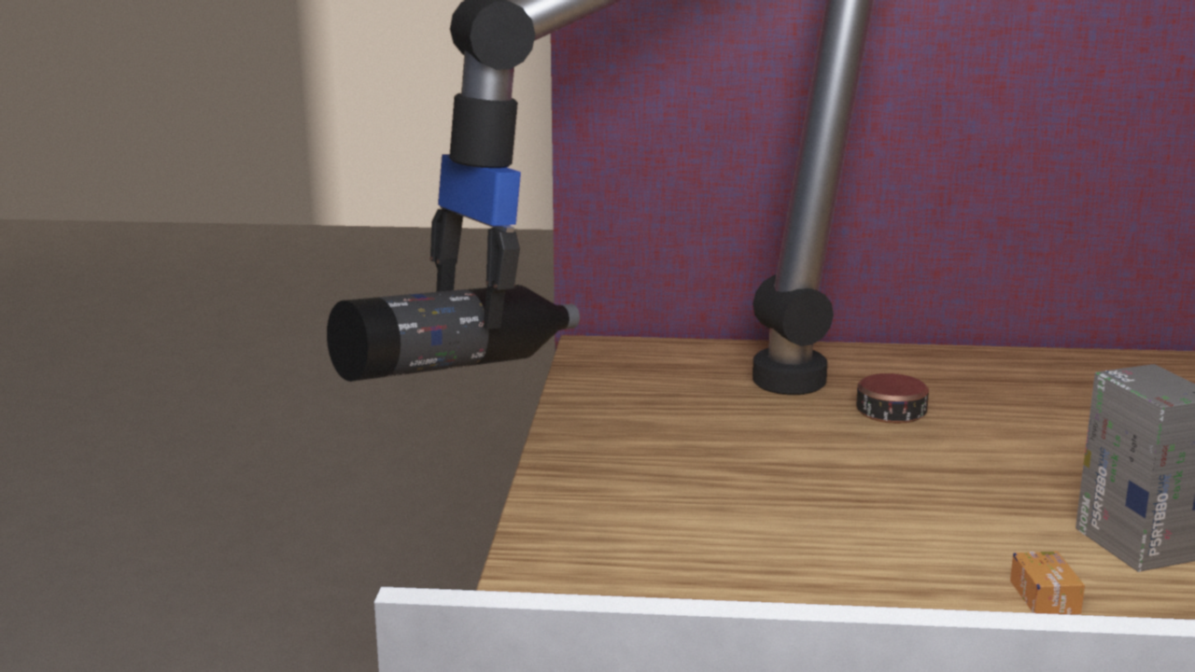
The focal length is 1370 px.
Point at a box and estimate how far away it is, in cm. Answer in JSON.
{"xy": [1140, 468], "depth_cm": 126.9}
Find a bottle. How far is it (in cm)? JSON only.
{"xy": [438, 331], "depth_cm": 148.8}
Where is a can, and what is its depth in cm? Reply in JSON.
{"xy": [892, 398], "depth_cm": 161.7}
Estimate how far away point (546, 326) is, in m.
1.59
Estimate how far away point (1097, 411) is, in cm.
131.9
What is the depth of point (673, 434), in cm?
160.0
